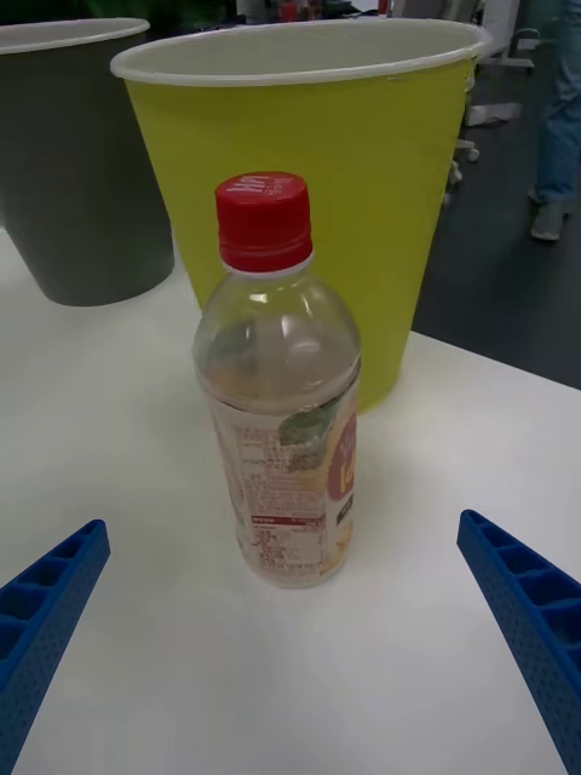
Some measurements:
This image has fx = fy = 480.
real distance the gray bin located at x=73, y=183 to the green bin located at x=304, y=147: 11 inches
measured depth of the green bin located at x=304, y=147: 8 inches
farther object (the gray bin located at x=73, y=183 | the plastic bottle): the gray bin
